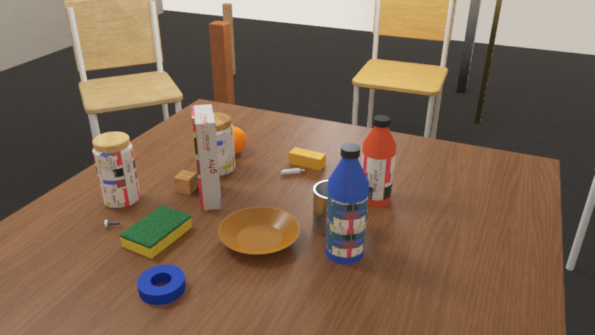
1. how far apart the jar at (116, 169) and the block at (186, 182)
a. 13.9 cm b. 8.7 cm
a
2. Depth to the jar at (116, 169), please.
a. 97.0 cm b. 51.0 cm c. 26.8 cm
a
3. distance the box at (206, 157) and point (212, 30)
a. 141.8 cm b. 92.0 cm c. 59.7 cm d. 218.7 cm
a
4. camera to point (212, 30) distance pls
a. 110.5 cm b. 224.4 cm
b
